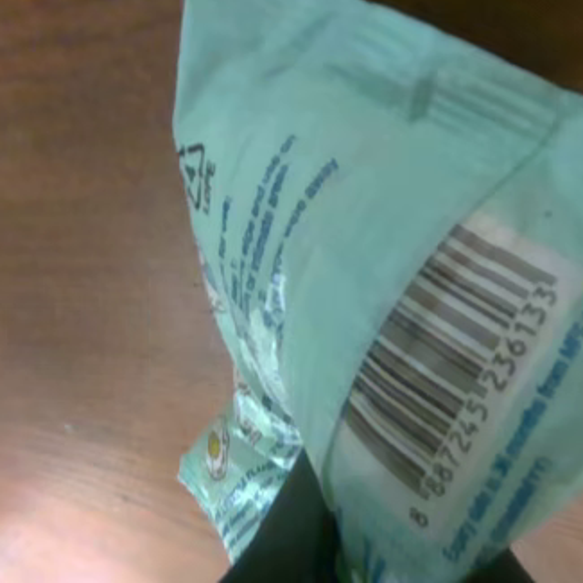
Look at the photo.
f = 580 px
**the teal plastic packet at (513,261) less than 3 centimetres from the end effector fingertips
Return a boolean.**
False

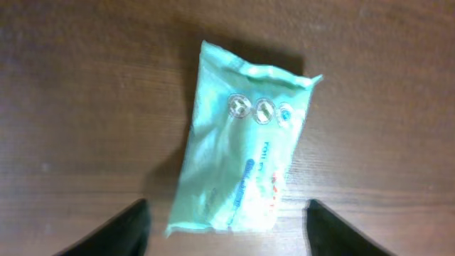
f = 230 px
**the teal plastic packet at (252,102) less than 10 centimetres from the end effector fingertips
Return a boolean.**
True

